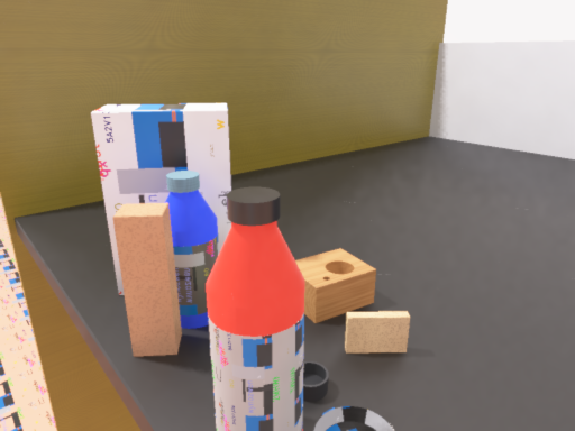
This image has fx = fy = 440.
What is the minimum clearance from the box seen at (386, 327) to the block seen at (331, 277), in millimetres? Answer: 46 mm
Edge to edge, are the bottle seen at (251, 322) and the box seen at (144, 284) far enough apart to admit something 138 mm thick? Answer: No
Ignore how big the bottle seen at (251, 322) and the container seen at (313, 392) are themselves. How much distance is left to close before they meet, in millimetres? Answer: 18 mm
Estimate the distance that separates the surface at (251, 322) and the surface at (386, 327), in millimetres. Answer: 188 mm
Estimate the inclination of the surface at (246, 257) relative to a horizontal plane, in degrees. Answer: 65°
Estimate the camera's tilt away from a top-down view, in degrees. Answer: 69°
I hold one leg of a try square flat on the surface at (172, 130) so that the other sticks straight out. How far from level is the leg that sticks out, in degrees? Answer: 0°
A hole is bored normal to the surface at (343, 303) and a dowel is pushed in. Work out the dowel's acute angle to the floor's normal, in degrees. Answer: 90°
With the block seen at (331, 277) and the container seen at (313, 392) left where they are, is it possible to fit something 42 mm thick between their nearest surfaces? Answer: Yes
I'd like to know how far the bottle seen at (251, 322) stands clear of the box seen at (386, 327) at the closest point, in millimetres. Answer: 89 mm
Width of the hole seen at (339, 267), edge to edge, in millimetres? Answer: 31 mm
